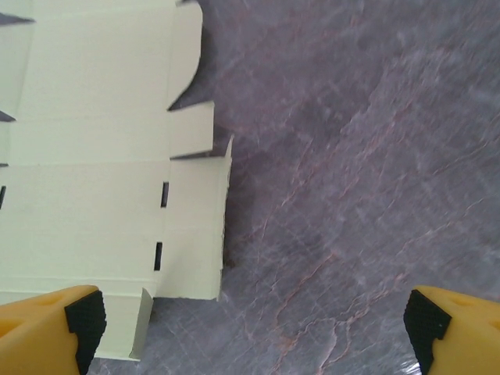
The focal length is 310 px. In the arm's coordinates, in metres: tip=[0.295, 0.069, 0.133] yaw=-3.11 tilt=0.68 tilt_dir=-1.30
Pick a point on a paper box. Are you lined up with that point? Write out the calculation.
Paper box: at (94, 157)
Where the gripper would land if lowered straight down: (287, 271)
Offset right in the picture ≈ -0.154 m
Offset up in the picture ≈ 0.088 m
Picture right, in the arm's axes = (cos(yaw), sin(yaw)) = (cos(-3.11), sin(-3.11)) = (-1.000, -0.032)
Picture up, in the arm's axes = (-sin(yaw), cos(yaw)) = (0.032, -1.000)
Move = offset right × picture right + offset up × picture up = -0.154 × (-1.000, -0.032) + 0.088 × (0.032, -1.000) = (0.157, -0.083) m
Target = tip + move = (0.295, 0.069) + (0.157, -0.083) = (0.452, -0.014) m
Distance to move = √(0.157² + (-0.083)²) = 0.178 m
Lined up (within 0.02 m)? 0.178 ≥ 0.02, so no
